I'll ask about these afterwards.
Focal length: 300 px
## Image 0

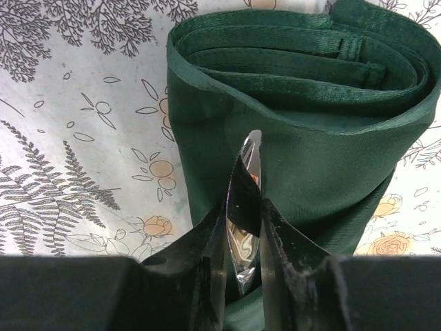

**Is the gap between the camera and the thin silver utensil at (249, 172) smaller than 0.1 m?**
no

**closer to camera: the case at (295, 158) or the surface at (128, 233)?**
the case at (295, 158)

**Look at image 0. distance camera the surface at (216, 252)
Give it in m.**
0.084 m

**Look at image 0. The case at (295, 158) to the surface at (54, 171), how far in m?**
0.128 m

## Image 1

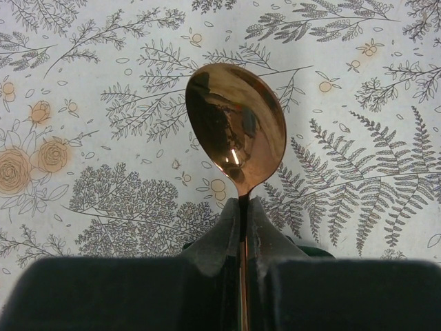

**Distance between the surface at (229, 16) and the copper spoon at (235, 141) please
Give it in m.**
0.158 m

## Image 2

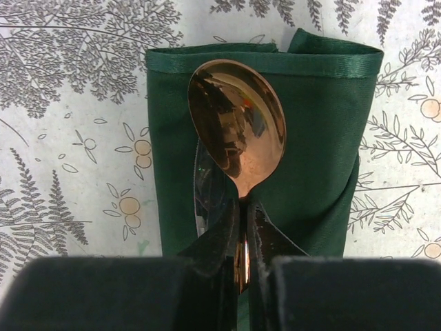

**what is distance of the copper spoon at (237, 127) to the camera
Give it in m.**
0.115 m

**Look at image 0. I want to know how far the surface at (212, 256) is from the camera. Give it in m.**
0.079 m

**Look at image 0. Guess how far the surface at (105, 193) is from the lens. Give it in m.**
0.175 m

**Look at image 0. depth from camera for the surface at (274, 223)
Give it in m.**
0.105 m

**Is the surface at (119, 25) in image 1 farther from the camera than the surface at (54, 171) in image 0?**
yes

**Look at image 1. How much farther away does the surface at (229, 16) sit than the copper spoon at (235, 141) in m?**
0.116 m

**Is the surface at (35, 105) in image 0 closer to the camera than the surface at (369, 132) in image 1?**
yes

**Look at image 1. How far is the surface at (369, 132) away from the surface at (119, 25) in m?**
0.217 m

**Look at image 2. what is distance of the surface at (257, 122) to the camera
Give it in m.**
0.113 m

